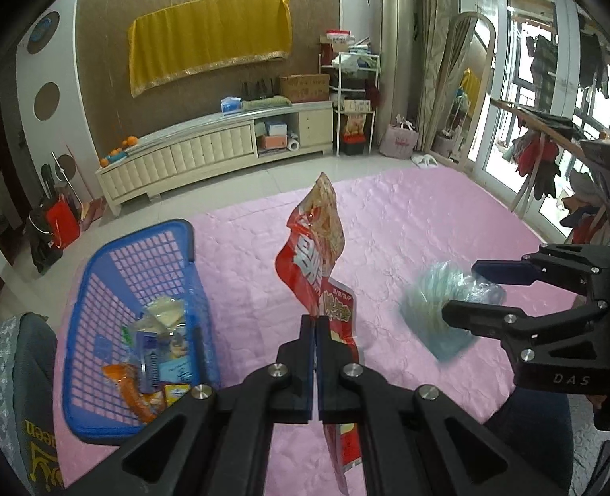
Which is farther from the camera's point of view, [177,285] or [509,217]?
[509,217]

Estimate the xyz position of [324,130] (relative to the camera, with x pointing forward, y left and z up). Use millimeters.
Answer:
(1627, -134, 853)

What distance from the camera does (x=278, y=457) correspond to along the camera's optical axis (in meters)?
0.194

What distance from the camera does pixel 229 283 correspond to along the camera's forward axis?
38.1 centimetres

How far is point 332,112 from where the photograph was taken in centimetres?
154.3

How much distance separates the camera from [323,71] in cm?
150.9

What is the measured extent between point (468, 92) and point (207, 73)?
2597 mm

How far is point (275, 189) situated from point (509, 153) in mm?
1235

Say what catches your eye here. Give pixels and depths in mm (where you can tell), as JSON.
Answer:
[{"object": "metal rack", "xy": [338, 110], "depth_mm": 1512}, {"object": "pink quilted mat", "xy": [429, 213], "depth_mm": 500}, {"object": "blue basket", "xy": [107, 269], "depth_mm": 265}, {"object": "cream TV cabinet", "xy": [214, 145], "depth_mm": 1396}, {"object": "grey cushion", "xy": [27, 388]}]

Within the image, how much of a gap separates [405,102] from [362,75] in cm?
43.8

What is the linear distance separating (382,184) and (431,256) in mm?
260

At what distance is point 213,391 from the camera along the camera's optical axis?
64 mm

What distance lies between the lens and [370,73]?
4.558ft

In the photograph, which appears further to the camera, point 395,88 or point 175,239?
point 395,88

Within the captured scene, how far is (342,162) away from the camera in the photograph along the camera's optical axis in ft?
5.486

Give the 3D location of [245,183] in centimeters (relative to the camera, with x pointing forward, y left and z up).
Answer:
(148.0, 38.0, 41.1)

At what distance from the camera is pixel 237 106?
134.3 cm

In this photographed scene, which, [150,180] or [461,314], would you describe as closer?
[461,314]
